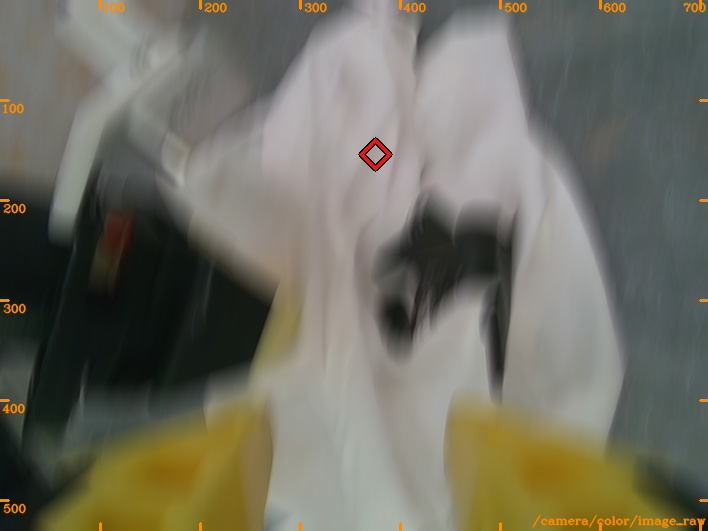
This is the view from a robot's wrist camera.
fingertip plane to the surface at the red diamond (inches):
6.7
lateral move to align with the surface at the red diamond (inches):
right: 0.3
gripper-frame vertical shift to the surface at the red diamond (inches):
up: 0.9
